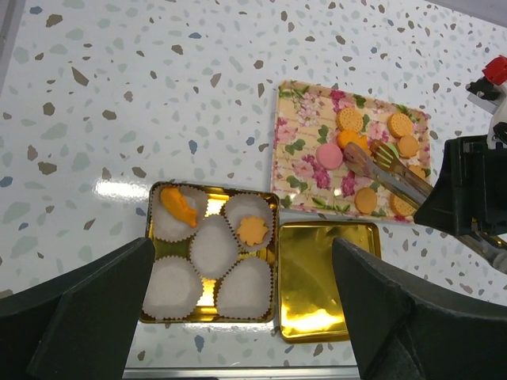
[INFO] measured depth of the floral tray near column 297, row 134: 20 inches
[INFO] the orange flower-shaped cookie near column 253, row 230 z distance from camera: 17 inches
[INFO] distance from the floral tray near column 297, row 134 to the orange flower-shaped cookie near column 253, row 230: 7 inches
